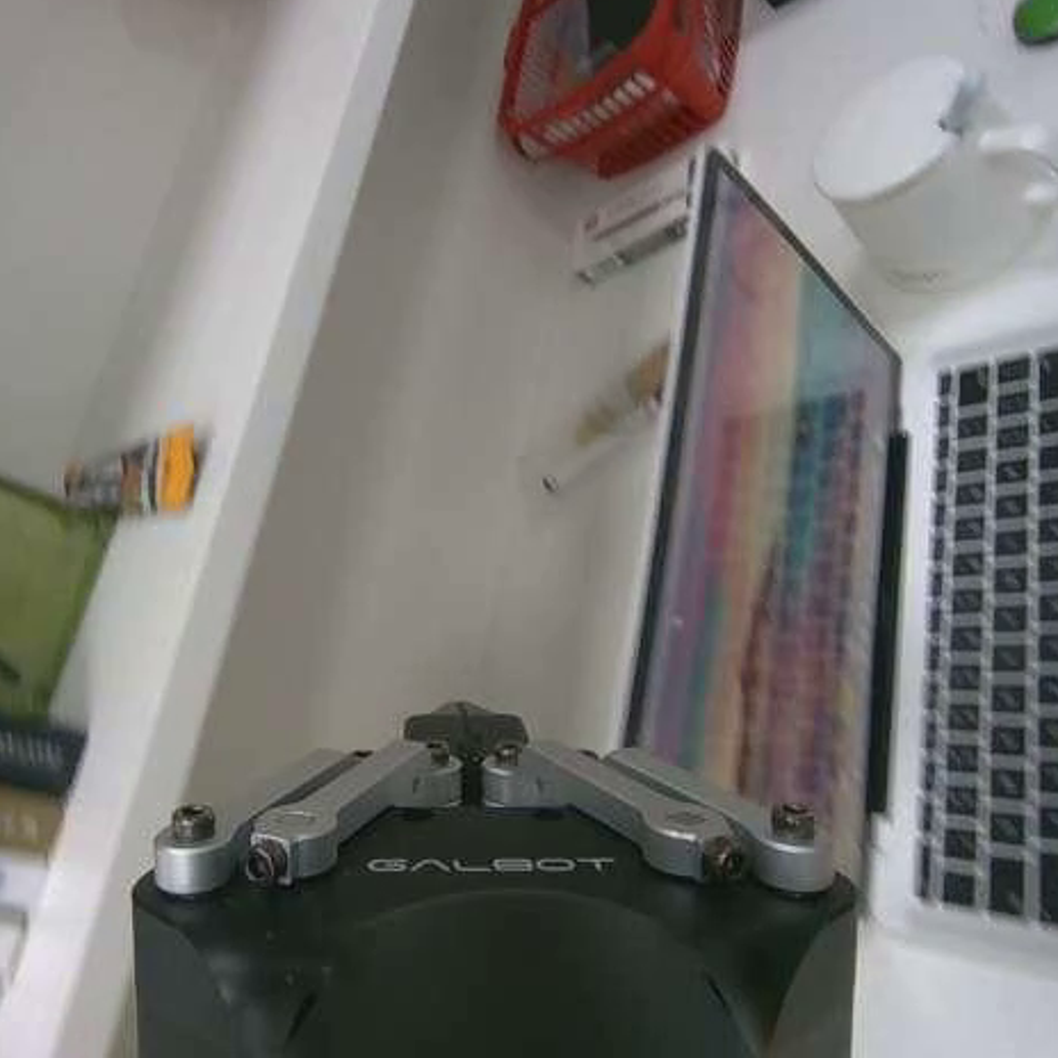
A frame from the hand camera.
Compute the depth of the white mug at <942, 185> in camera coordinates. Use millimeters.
Somewhere near 447 millimeters.
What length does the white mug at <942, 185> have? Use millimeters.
Roughly 120 millimeters.
